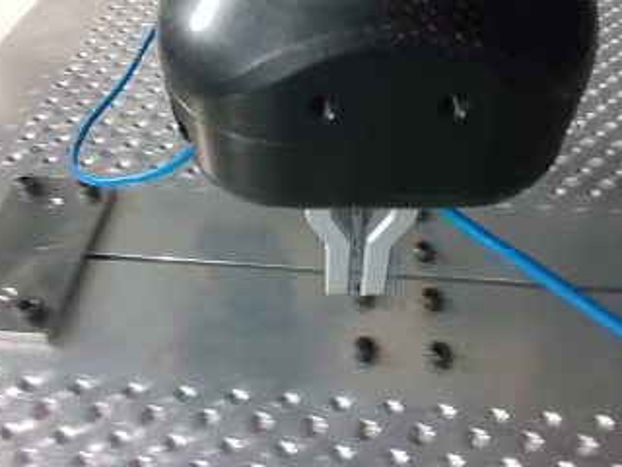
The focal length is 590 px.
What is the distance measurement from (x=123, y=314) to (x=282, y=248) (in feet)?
0.26

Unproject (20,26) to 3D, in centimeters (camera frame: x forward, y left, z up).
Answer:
(44.6, 21.6, 15.4)

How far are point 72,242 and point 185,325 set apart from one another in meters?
0.07

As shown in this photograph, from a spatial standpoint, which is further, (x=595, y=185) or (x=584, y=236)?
(x=595, y=185)

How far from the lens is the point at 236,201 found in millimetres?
311

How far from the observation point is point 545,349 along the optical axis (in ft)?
0.82

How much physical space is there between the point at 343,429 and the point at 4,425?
0.408 ft

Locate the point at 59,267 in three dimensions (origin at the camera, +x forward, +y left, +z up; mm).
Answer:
(268, 114, -15)

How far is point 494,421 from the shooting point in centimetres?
22.3

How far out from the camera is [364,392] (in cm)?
23.1

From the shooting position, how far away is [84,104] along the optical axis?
14.80 inches

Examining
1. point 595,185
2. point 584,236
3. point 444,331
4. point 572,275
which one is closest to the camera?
point 444,331

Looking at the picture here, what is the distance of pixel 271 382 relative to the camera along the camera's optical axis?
0.23 m

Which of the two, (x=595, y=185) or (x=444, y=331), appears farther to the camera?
(x=595, y=185)

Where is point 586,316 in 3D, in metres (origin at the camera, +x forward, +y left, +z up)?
(0.263, -0.123, -0.037)

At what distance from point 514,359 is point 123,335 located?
6.43 inches

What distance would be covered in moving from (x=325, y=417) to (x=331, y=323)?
0.146 ft

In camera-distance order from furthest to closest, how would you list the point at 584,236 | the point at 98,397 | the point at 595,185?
the point at 595,185, the point at 584,236, the point at 98,397

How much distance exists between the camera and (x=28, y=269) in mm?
266

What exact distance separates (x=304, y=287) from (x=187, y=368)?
6.5 cm

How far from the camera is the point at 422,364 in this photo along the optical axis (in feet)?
0.79

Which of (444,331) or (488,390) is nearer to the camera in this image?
(488,390)

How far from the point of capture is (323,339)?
0.25 meters
